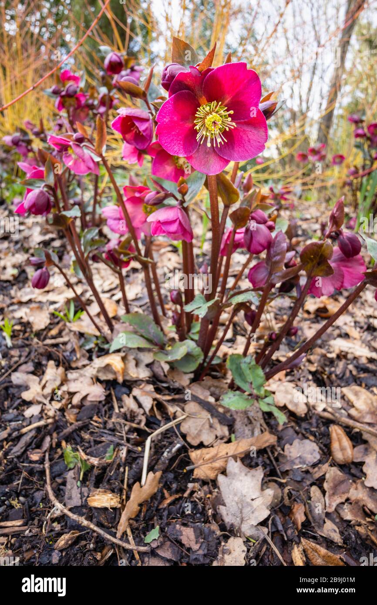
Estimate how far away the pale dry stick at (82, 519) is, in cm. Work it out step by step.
Opposite edges: (45, 452), (149, 552)
Physical size ≈ 12.1 cm
Apparent size = √((149 − 45)² + (552 − 452)²) = 144 px
Focal length ≈ 360 px
Depth = focal length × physical size / apparent size = 360 × 12.1 / 144 = 30.2 cm
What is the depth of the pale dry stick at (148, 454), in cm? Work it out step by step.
Opposite edges: (186, 414), (141, 484)
Physical size ≈ 8.3 cm
Apparent size = √((186 − 141)² + (484 − 414)²) = 83 px
Depth = focal length × physical size / apparent size = 360 × 8.3 / 83 = 36.0 cm
